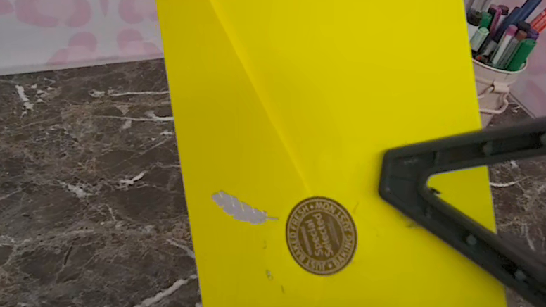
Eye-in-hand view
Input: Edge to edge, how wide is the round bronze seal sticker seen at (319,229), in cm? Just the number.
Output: 2
